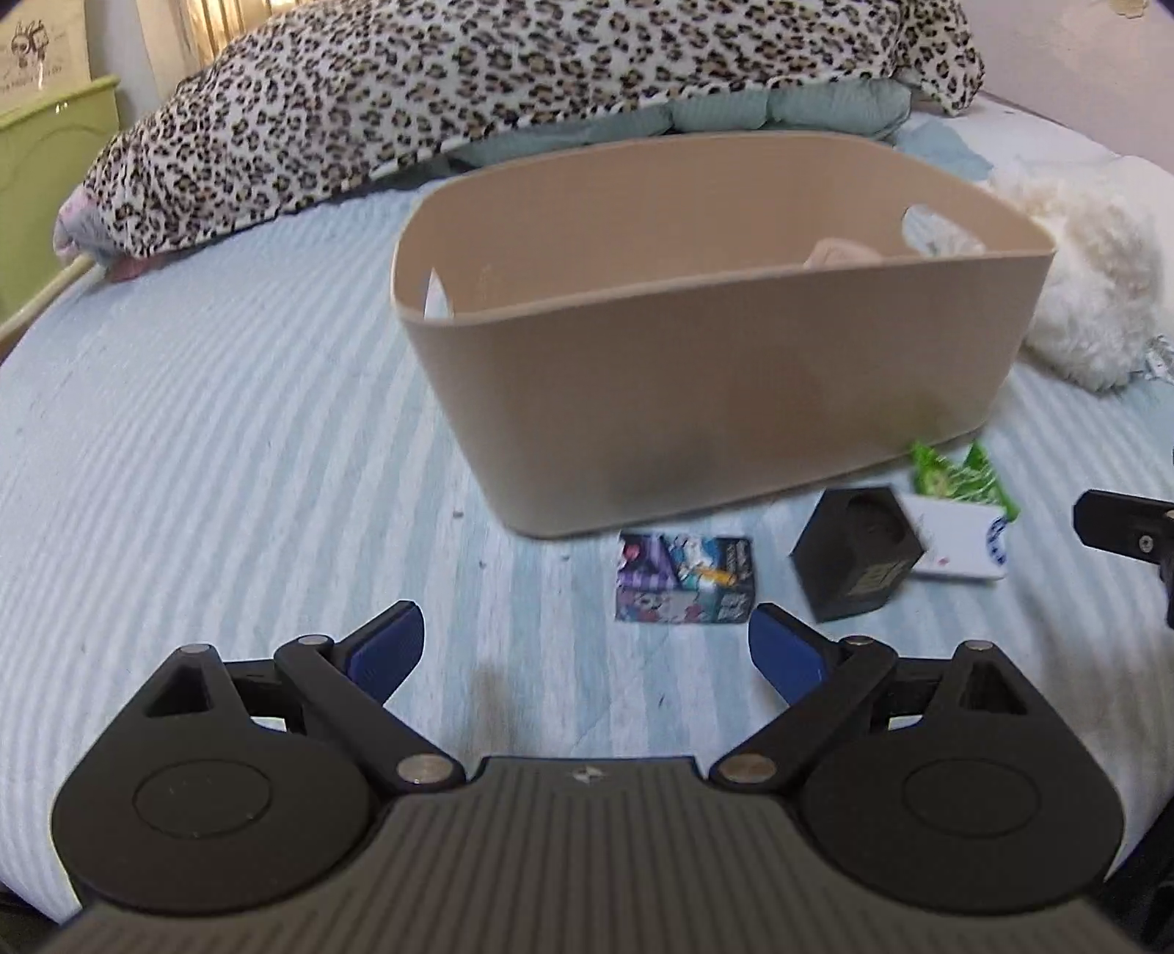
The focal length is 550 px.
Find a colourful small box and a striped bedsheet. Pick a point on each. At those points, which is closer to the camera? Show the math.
Colourful small box: pixel (686, 579), depth ~ 18.8 cm
Striped bedsheet: pixel (219, 456), depth ~ 29.5 cm
Comparison: 18.8 < 29.5
Closer: colourful small box
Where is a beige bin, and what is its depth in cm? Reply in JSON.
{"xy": [704, 382], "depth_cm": 17.3}
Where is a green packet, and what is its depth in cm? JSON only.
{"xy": [962, 481], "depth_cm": 21.0}
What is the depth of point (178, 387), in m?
0.360
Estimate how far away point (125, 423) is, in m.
0.337
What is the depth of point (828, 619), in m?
0.192
